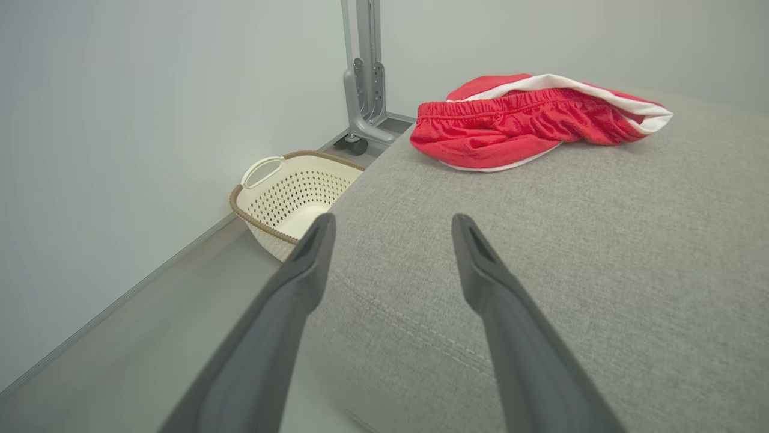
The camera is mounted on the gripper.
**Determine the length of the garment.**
8.3 in

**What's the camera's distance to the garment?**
11.1 in

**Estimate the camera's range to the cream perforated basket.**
26.3 in

